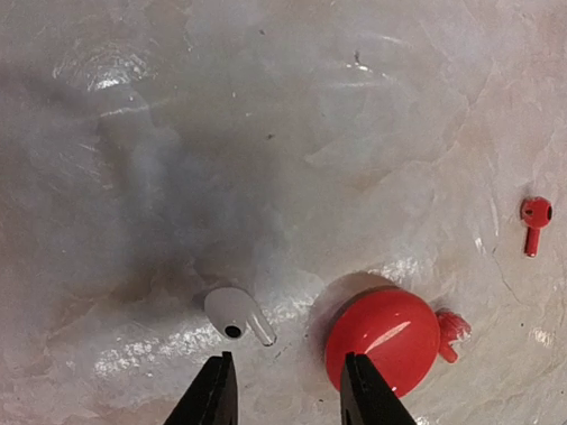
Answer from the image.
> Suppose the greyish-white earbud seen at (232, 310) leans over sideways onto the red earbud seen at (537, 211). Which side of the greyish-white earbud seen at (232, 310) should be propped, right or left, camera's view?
right
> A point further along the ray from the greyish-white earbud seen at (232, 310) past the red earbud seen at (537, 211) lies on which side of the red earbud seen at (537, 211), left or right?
right
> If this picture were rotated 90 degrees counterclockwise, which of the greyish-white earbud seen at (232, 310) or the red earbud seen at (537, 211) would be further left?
the red earbud
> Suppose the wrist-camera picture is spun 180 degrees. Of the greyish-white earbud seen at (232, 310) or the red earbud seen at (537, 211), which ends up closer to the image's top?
the greyish-white earbud
